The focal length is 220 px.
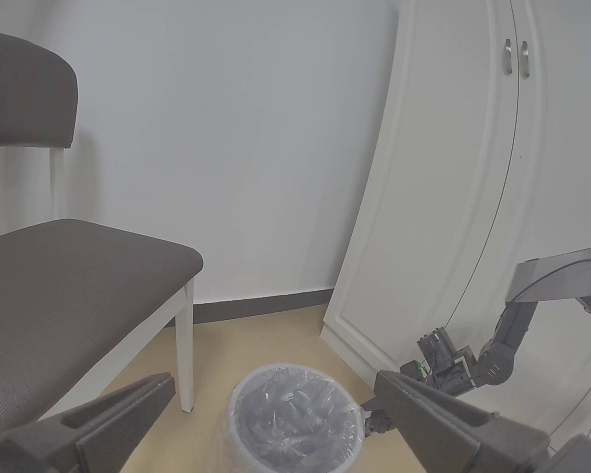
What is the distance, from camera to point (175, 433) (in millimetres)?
345

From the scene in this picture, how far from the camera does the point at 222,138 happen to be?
609 millimetres

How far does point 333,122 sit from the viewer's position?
807 millimetres

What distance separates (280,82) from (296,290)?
2.683 feet

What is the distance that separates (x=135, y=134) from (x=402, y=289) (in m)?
0.835

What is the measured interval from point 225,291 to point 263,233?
258 mm

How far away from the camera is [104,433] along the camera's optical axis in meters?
0.033

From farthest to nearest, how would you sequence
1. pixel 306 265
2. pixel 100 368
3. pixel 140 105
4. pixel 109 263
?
pixel 306 265, pixel 140 105, pixel 109 263, pixel 100 368

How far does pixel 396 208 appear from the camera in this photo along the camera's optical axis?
0.618 metres

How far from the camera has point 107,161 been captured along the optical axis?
17.49 inches

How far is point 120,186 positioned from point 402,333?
2.909 ft

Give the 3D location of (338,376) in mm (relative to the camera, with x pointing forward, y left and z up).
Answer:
(684, -161, -485)

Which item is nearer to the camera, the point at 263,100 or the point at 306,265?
the point at 263,100

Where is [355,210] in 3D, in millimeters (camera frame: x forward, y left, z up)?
(1037, -281, 125)

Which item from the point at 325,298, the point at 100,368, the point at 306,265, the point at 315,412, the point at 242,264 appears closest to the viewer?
the point at 100,368

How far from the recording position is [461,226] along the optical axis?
0.471 meters

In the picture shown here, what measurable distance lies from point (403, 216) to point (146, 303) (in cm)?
62.6

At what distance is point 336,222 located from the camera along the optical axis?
0.992 metres

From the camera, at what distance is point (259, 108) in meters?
0.637

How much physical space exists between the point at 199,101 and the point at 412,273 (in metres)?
0.749

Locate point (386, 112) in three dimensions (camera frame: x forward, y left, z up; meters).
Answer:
(0.644, -0.292, 0.396)

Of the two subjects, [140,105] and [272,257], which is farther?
[272,257]

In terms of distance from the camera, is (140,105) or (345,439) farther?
(140,105)
